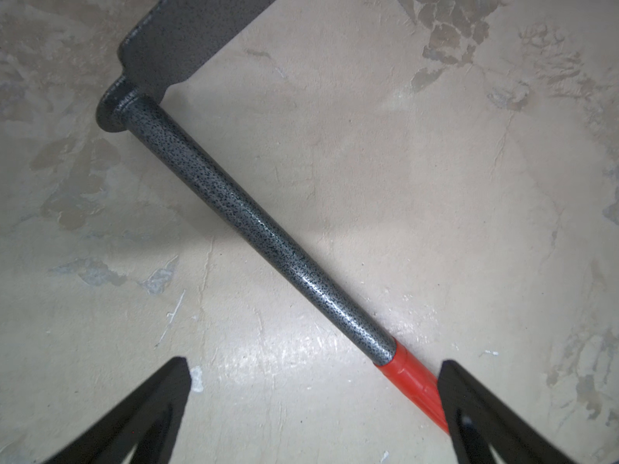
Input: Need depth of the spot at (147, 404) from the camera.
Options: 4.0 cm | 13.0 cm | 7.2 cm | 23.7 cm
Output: 7.2 cm
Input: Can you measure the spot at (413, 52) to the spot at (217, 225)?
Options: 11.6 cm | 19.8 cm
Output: 19.8 cm
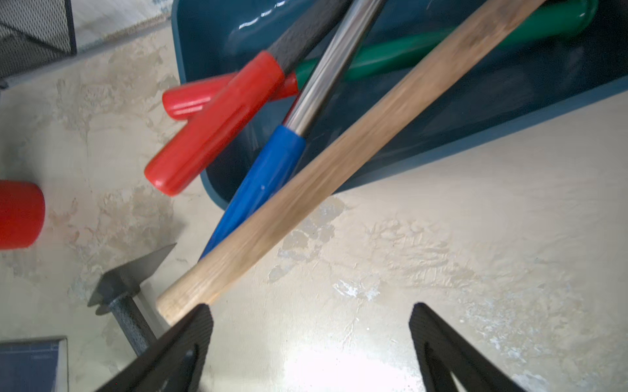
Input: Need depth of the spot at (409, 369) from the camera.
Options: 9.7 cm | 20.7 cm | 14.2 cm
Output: 20.7 cm
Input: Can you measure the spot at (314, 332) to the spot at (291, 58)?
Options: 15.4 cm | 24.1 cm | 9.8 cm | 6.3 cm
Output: 24.1 cm
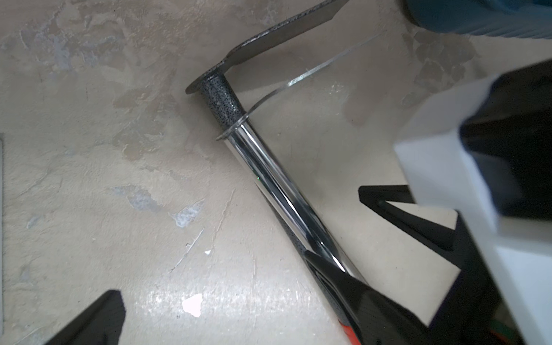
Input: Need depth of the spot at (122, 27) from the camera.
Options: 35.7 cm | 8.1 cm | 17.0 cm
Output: 17.0 cm
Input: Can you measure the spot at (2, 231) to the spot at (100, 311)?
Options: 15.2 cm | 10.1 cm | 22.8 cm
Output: 15.2 cm
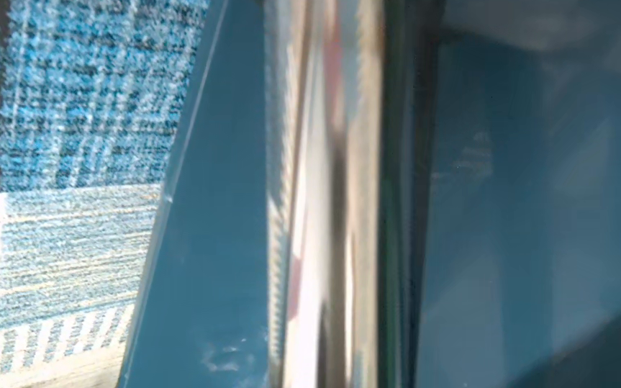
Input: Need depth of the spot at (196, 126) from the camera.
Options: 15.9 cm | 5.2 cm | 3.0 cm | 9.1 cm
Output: 15.9 cm
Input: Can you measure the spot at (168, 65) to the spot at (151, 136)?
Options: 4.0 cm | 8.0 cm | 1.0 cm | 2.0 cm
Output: 4.0 cm
